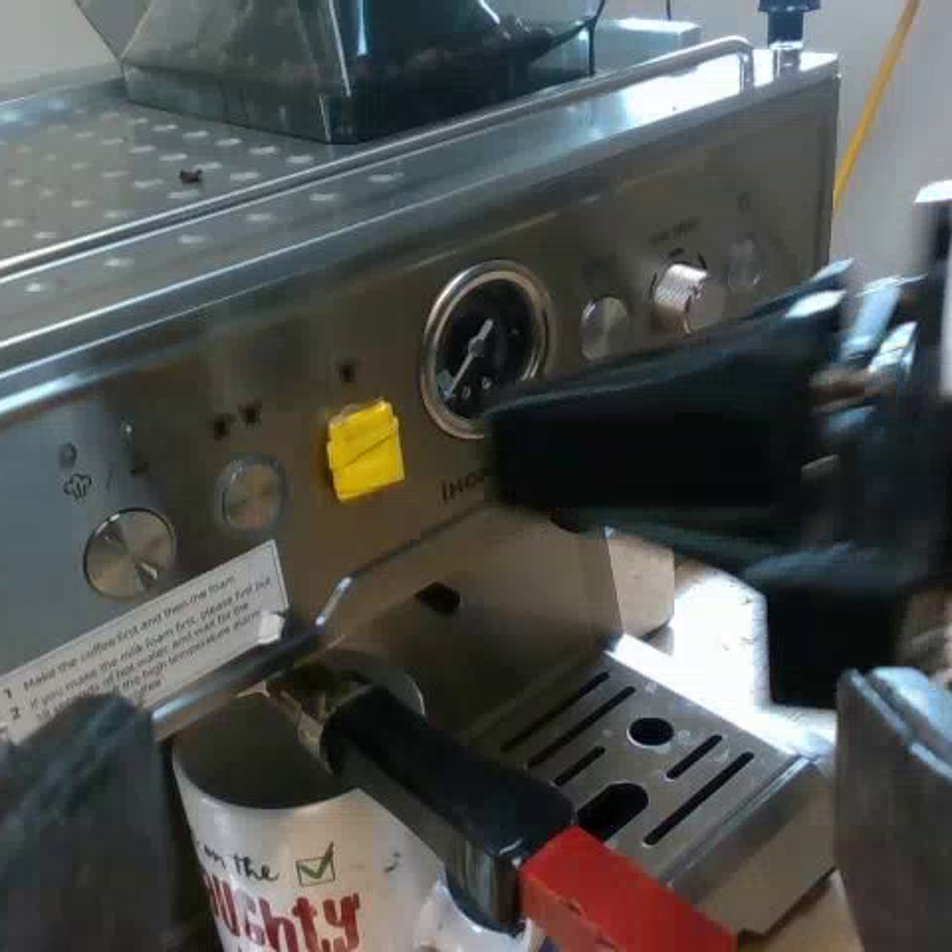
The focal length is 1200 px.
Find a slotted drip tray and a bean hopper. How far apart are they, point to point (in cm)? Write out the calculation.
Slotted drip tray: at (651, 742), depth ≈ 51.4 cm
Bean hopper: at (314, 50), depth ≈ 33.1 cm
Offset in the image plane ≈ 25.6 cm
Depth offset = 51.4 - 33.1 = 18.3 cm
Distance = √(offset in the image plane² + depth offset²) = √(25.6² + 18.3²) = 31.5 cm
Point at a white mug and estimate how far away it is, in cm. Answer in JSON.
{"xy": [284, 883], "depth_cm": 36.4}
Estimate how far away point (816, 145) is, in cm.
37.6
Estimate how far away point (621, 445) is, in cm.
23.5
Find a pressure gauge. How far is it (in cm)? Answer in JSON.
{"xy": [473, 357], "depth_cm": 30.1}
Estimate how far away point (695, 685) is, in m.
0.534
